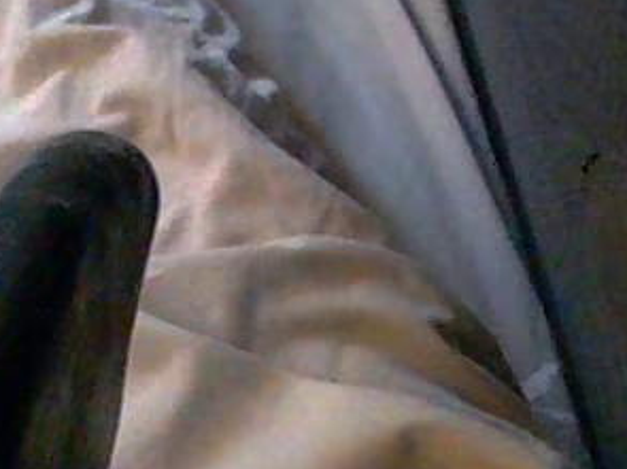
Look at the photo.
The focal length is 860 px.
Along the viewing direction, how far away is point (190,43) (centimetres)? Roughly 34.1 cm.
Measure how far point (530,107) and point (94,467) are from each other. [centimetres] Roughly 30.7 cm.
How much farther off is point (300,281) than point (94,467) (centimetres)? Roughly 18.1 cm.
